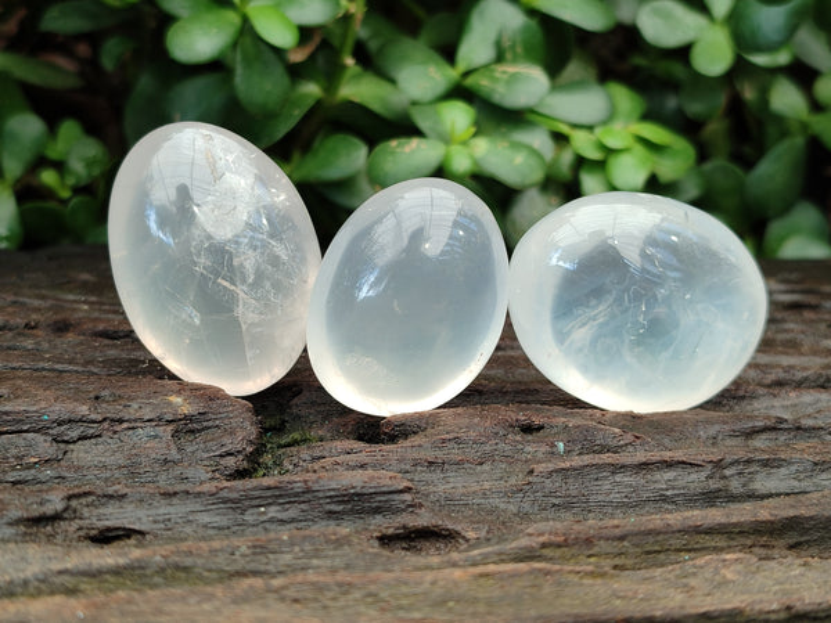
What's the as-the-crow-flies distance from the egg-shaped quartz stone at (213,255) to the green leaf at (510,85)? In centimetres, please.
roughly 10.8 centimetres
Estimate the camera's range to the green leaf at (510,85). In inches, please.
Roughly 13.9 inches from the viewpoint.
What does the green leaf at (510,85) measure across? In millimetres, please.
Close to 12 millimetres.
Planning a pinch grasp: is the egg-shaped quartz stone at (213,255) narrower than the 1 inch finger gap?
no
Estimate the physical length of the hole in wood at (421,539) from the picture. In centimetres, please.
It's 1.7 centimetres long.
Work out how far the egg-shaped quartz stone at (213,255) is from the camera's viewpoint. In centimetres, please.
The egg-shaped quartz stone at (213,255) sits about 28.2 centimetres away.
